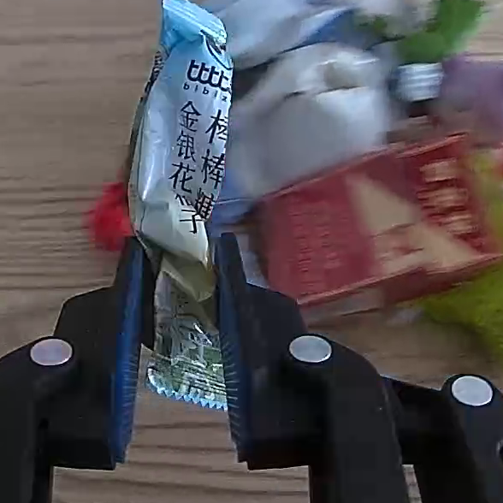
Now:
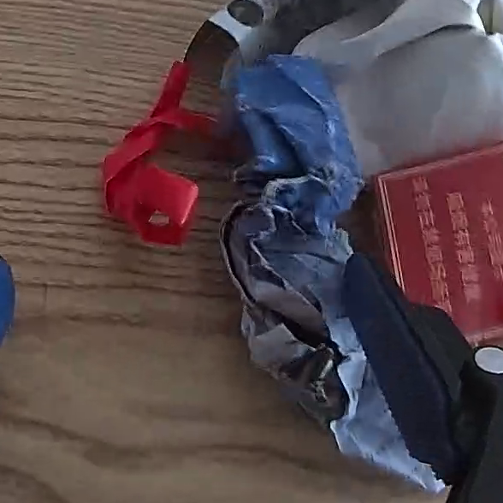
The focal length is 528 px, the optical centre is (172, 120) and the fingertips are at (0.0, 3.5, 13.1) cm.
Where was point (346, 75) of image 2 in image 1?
[238, 135]
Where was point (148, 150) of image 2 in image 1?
[119, 199]
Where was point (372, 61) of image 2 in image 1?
[252, 123]
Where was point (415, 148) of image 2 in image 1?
[289, 175]
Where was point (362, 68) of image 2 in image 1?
[247, 128]
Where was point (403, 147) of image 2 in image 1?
[281, 175]
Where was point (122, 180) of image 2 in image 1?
[102, 219]
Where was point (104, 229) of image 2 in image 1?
[99, 250]
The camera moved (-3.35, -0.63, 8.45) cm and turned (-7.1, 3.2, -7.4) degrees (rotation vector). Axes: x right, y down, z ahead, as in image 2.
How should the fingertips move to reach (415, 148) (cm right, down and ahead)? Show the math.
In image 1: (289, 175)
Lens distortion: too large to triangulate
Depth ≈ 13.9 cm
Right of the camera ≈ 6.9 cm
Down from the camera ≈ 0.8 cm
Offset = (right, down, depth) - fingertips = (6.9, 0.8, 13.9) - (0.0, 3.5, 13.1) = (6.9, -2.7, 0.8) cm
Between the fingers? no
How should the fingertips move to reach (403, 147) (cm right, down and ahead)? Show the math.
In image 1: (281, 175)
Lens distortion: too large to triangulate
Depth ≈ 14.0 cm
Right of the camera ≈ 6.6 cm
Down from the camera ≈ 0.8 cm
Offset = (right, down, depth) - fingertips = (6.6, 0.8, 14.0) - (0.0, 3.5, 13.1) = (6.6, -2.7, 0.9) cm
Between the fingers? no
